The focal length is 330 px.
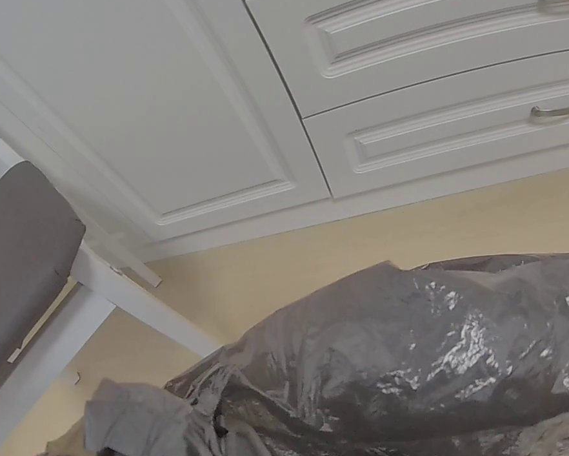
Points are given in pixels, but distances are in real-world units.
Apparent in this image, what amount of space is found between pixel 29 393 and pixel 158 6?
0.44 meters

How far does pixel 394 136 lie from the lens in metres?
0.51

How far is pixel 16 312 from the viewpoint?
0.623ft

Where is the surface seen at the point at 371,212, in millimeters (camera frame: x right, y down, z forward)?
(173, -31, 663)

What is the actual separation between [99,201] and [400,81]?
22.64 inches

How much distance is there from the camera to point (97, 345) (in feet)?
2.33

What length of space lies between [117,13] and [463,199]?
0.64 metres

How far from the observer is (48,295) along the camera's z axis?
20.2 cm

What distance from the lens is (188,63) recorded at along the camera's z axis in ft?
1.31

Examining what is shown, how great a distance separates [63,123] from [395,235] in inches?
24.03

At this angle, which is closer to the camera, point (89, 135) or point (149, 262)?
point (89, 135)

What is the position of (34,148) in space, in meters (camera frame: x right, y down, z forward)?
(-0.434, -0.151, 0.475)

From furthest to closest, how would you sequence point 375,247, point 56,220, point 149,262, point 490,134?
point 149,262 > point 375,247 > point 490,134 > point 56,220

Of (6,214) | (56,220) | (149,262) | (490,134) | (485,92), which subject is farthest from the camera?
(149,262)

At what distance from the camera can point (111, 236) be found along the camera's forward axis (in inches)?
27.60

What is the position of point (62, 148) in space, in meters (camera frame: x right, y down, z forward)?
(-0.375, -0.145, 0.485)

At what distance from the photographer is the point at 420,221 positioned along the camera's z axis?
621 mm

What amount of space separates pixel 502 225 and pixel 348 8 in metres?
0.44

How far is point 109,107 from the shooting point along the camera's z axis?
436mm

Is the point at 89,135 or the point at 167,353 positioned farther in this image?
the point at 167,353

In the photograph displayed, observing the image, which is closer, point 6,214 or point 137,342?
point 6,214

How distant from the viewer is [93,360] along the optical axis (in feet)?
2.24

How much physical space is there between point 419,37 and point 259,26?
0.648 feet
